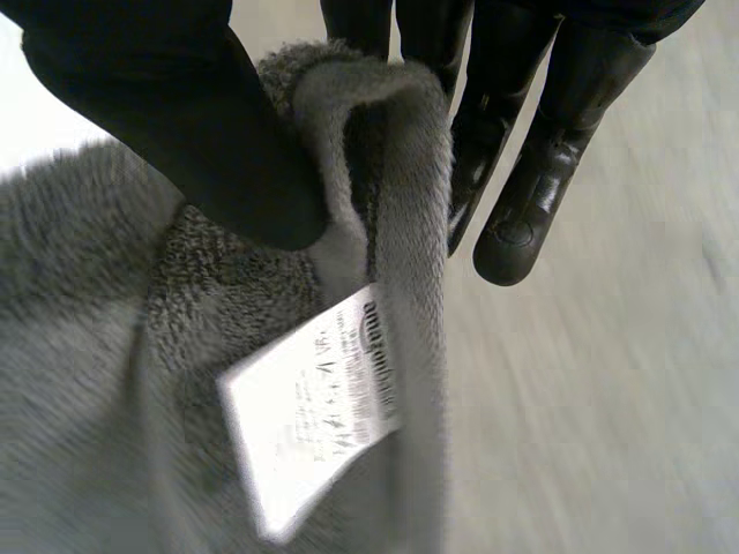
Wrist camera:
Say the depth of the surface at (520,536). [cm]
58.5 cm
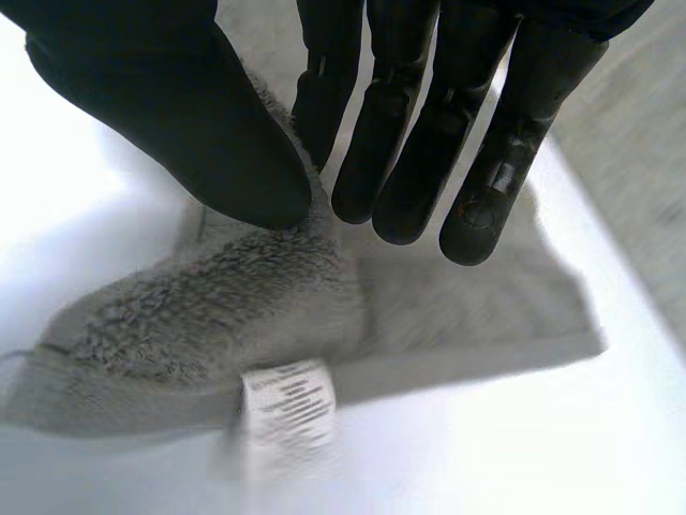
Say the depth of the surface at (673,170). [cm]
51.8 cm
